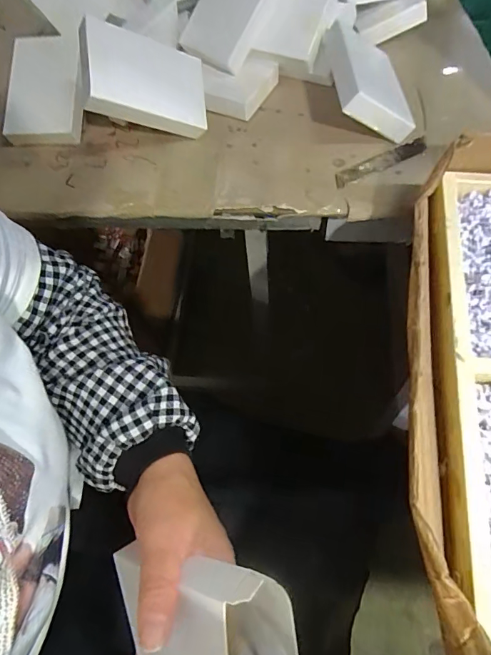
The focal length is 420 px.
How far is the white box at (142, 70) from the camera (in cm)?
37.8
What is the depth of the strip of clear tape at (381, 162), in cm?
38.6
